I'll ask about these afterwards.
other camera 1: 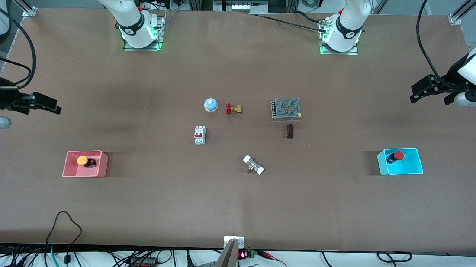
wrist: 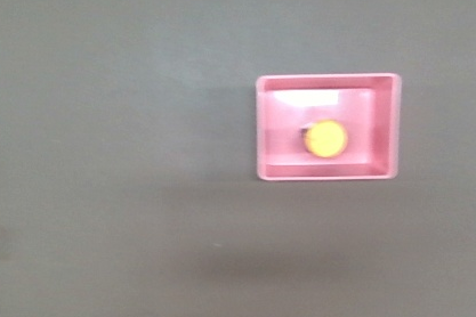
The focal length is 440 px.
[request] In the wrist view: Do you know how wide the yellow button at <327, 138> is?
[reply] 4.3 centimetres.
